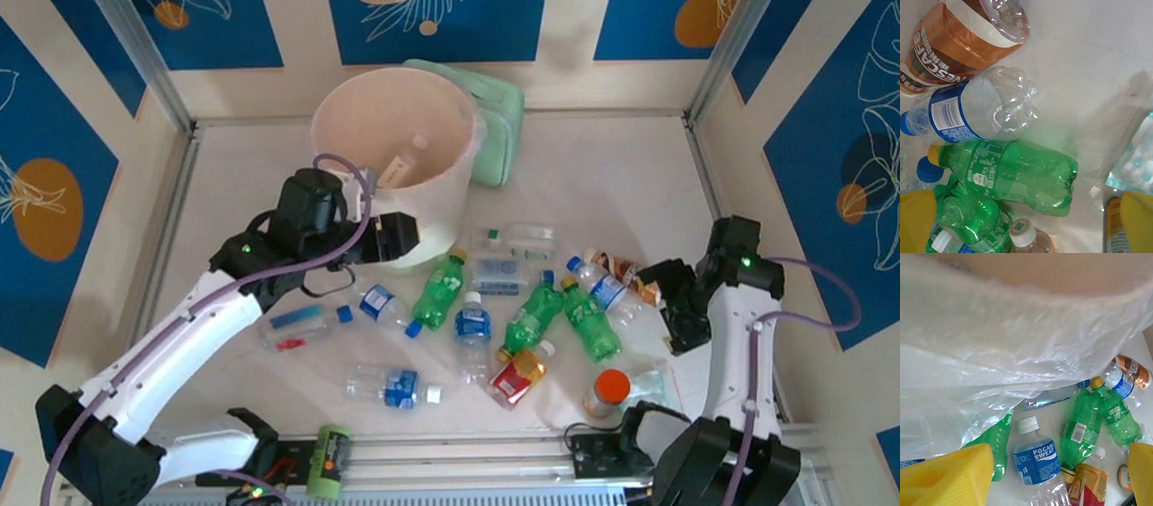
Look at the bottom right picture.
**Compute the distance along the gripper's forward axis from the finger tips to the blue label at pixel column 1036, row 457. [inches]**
The axial distance from the jaws to the blue label at pixel column 1036, row 457 is 5.7 inches.

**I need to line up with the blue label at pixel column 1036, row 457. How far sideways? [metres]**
The off-center distance of the blue label at pixel column 1036, row 457 from the gripper centerline is 0.030 metres to the left.

